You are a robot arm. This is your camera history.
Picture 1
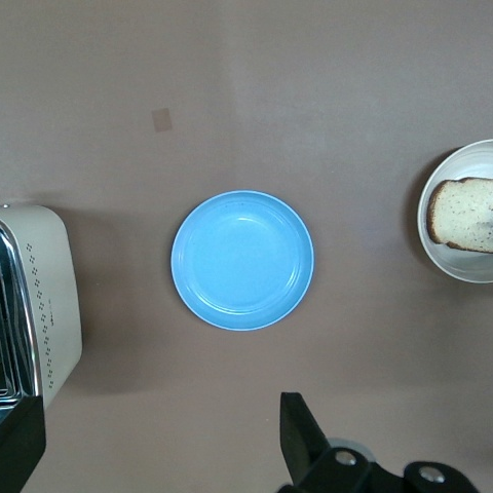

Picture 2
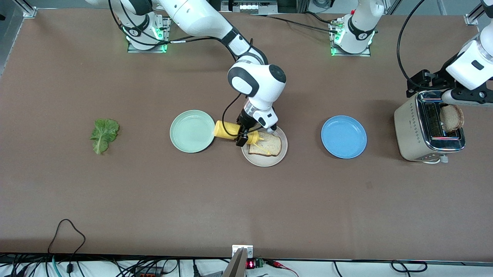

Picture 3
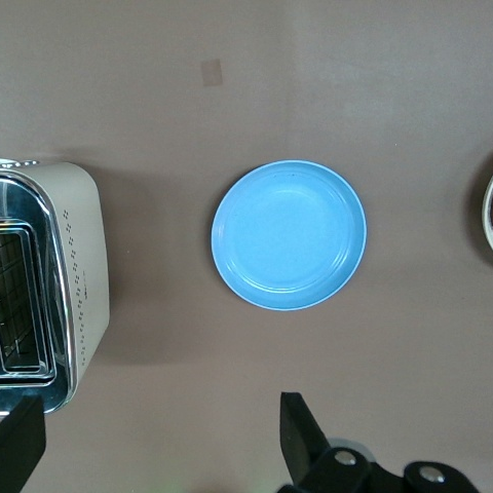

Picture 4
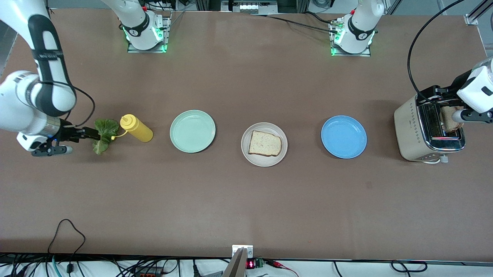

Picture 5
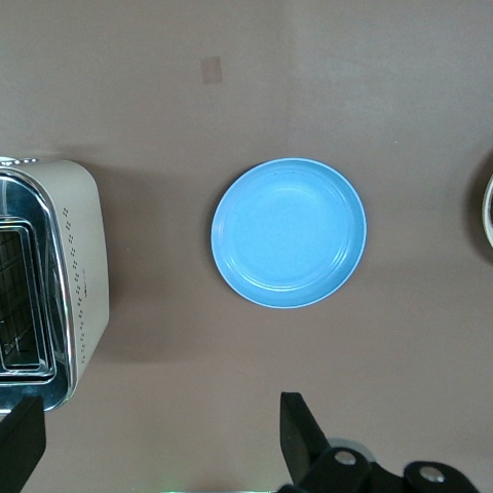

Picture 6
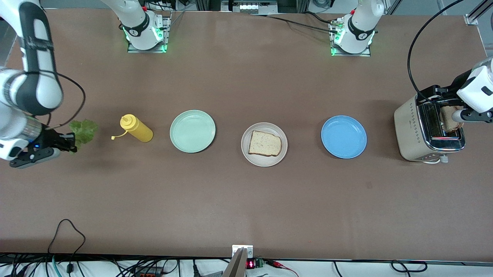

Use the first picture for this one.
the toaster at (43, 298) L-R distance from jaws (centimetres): left 15.5
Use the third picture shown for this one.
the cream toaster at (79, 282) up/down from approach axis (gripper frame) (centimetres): up 0.8
